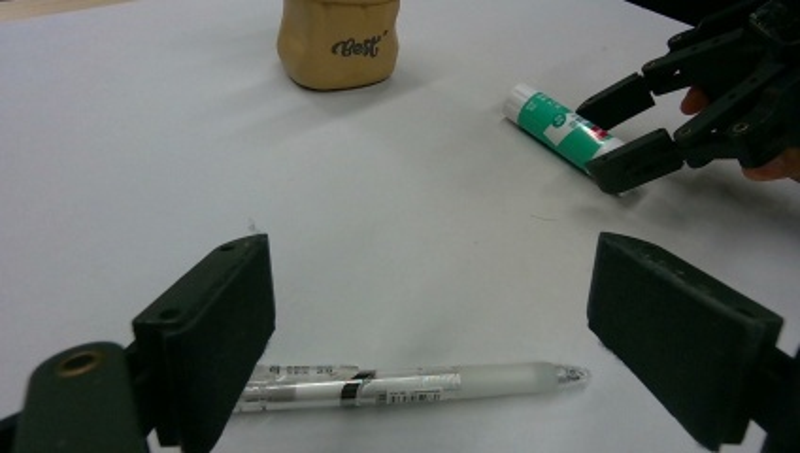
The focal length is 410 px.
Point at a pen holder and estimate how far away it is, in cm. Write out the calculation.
Pixel: (336, 36)
Edges: (278, 45), (397, 45)
Apparent size = 397 − 278 = 119 px
Physical size ≈ 8.0 cm
Depth = focal length × physical size ÷ apparent size = 410 × 8.0 ÷ 119 = 27.6 cm
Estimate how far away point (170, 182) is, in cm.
21.0
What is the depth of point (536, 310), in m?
0.184
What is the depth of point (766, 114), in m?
0.173
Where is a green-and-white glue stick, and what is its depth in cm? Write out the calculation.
Pixel: (570, 136)
Edges: (549, 146), (570, 112)
Apparent size = √((570 − 549)² + (146 − 112)²) = 40 px
Physical size ≈ 2.3 cm
Depth = focal length × physical size ÷ apparent size = 410 × 2.3 ÷ 40 = 23.6 cm
